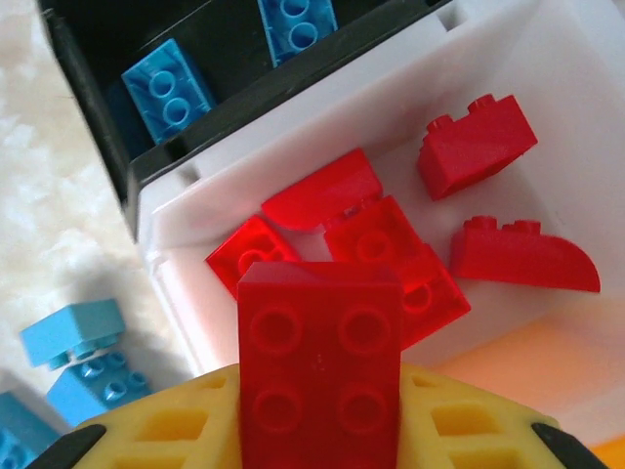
which one closer to camera, the point at (521,147) or the point at (375,334)? Tell me briefly.

The point at (375,334), by the look of it.

Measure the straight-line distance from the point at (521,147) to the point at (375,334). (Unit: centimeters) Tell me briefly.

Approximately 9.7 centimeters.

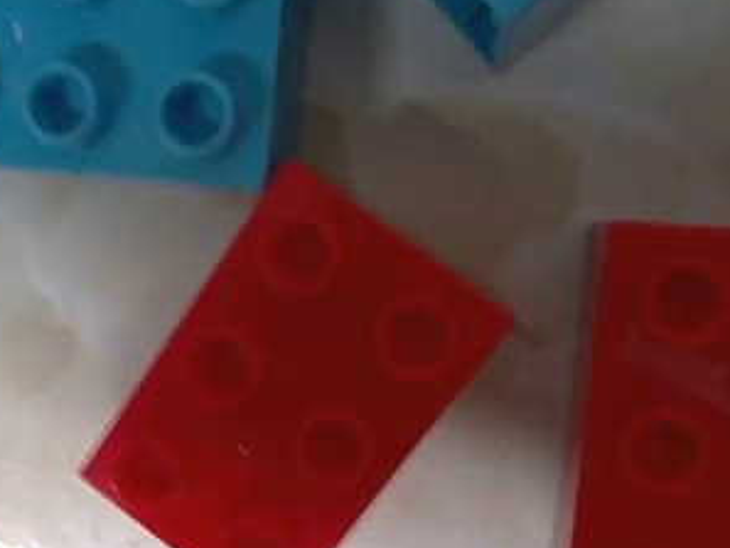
Measure the straight-line distance from the point at (232,382) to the point at (242,431). (Unit: centimeters) Tell me briefly.

Approximately 0.6 centimeters.

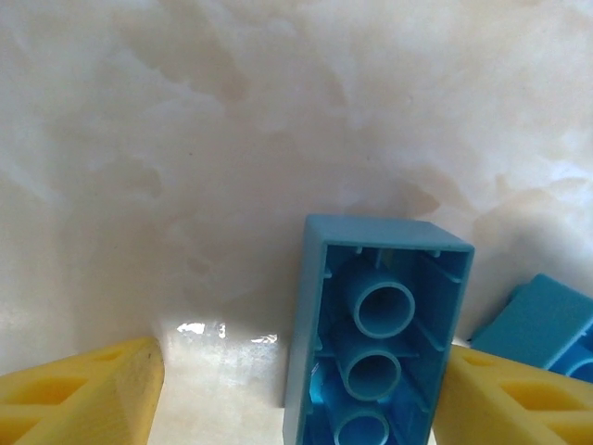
Measure the straight-line distance from the point at (370,300) to the point at (388,235). (Unit: centimeters) Tell me briefly.

Approximately 1.8 centimeters.

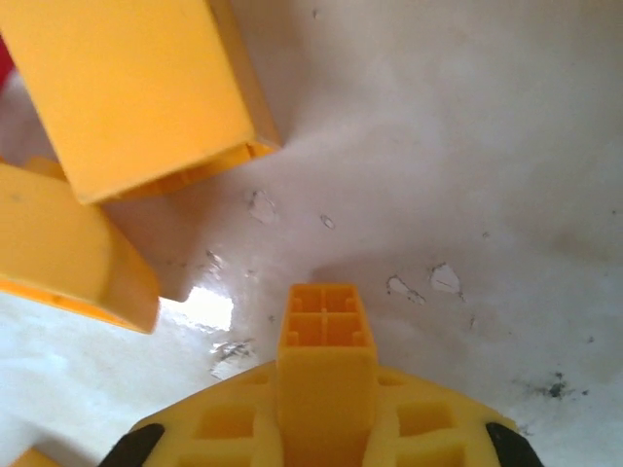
Measure the straight-line distance from the point at (598,211) to the point at (407,401). (Unit: centimeters) Tell me briefly.

Approximately 6.4 centimeters.

